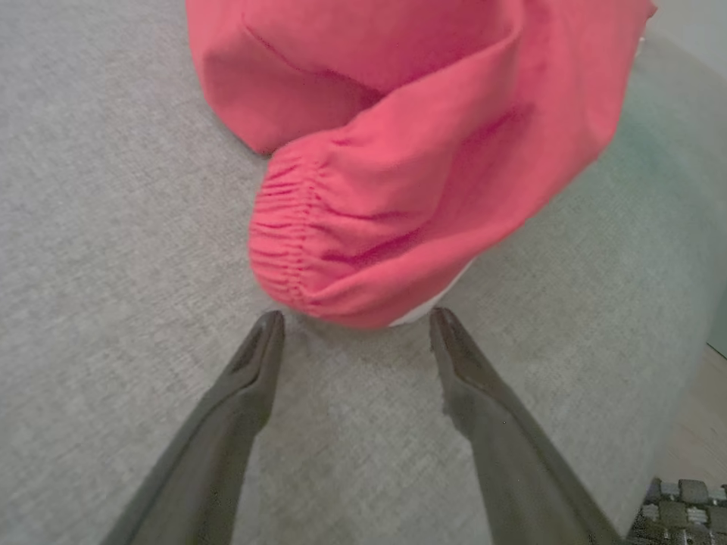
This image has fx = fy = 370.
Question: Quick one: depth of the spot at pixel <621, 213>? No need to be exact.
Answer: 21 centimetres.

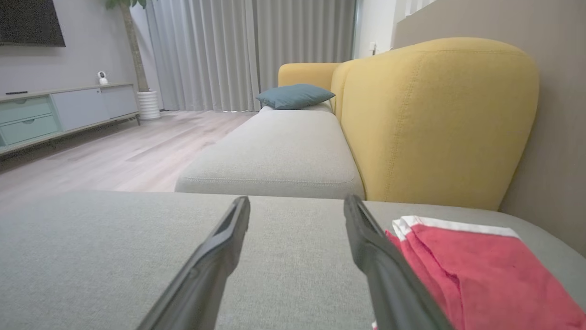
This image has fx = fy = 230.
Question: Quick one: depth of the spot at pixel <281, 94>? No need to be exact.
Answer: 177 centimetres.

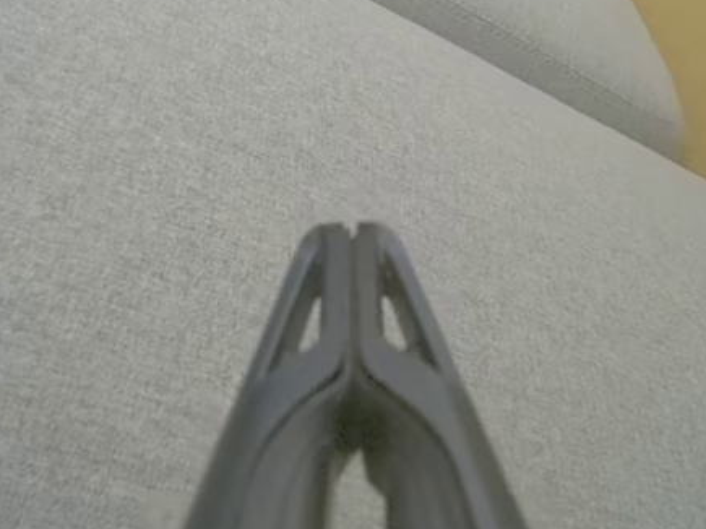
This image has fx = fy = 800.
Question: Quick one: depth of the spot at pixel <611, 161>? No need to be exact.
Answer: 45 centimetres.

